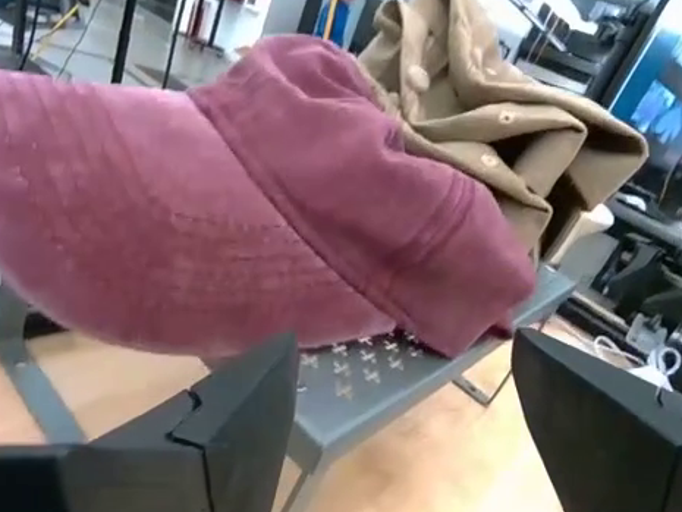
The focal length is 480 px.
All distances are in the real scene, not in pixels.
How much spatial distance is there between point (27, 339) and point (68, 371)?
37 millimetres

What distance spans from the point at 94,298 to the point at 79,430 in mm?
182

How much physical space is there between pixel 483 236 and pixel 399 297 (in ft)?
0.12

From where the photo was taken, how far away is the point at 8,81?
0.428 feet

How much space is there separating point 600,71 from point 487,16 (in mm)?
930

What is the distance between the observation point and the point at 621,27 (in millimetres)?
1030

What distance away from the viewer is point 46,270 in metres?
0.12

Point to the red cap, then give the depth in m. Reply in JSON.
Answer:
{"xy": [211, 213], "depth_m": 0.137}

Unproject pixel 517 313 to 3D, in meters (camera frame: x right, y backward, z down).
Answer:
(0.097, -0.258, 0.032)

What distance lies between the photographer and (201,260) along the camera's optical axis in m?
0.13

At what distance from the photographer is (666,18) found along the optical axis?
37.92 inches

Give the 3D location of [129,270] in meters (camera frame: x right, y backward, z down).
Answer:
(-0.054, -0.123, 0.004)

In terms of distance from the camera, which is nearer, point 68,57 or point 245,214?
point 245,214

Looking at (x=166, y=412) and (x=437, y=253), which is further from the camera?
(x=437, y=253)

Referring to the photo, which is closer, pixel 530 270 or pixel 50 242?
pixel 50 242

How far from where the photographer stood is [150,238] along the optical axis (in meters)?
0.12

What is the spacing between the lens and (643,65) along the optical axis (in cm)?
101.5

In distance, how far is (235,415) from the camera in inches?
2.65
